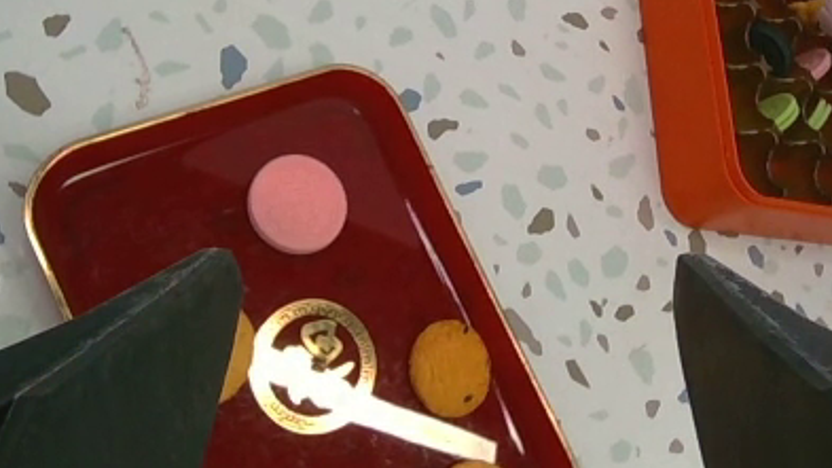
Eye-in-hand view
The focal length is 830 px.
Can you tell me if the red tray @ 149,193 is right or left of the gold emblem in this shot?
A. right B. left
B. left
Versus the pink cookie, is the red tray @ 149,193 further right or further left in the image?
A. left B. right
A. left
vertically in the picture, does the gold emblem go down or up to reach the red tray @ 149,193?
A. down B. up
B. up
